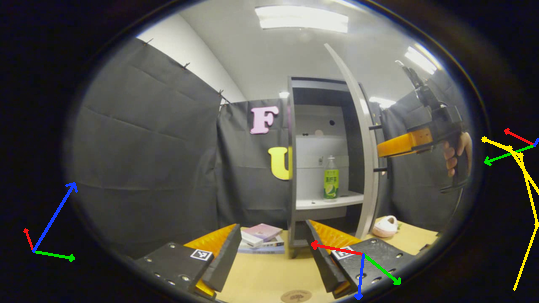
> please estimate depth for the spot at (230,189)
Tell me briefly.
111.2 cm.
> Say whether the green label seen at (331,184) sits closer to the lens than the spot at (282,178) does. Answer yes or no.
yes
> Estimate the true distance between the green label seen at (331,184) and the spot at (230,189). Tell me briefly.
Approximately 87.0 cm.
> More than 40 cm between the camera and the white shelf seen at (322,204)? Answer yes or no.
yes
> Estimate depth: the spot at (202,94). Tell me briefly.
That's 114.2 cm.
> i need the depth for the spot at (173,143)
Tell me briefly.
79.3 cm, roughly.
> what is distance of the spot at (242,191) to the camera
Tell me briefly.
Somewhere near 109.1 cm.
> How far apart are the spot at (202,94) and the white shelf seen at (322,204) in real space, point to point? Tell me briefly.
I get 145.1 cm.
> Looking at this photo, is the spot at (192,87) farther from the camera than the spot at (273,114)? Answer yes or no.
no
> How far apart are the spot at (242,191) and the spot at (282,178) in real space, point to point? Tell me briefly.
It comes to 36.4 cm.
